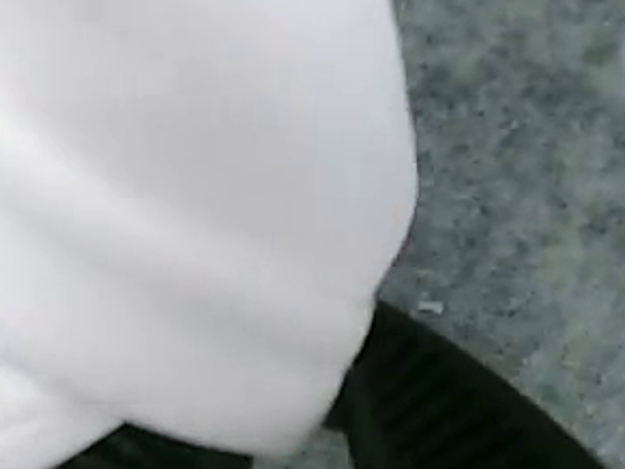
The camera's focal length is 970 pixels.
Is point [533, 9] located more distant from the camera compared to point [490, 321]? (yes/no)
No.
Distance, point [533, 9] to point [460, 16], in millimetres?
9
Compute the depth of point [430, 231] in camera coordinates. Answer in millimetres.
129
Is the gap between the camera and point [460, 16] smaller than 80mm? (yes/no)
No.
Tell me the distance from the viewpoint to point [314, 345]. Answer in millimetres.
121
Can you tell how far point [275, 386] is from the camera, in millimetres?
119
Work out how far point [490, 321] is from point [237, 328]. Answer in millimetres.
42
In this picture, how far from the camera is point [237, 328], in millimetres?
117
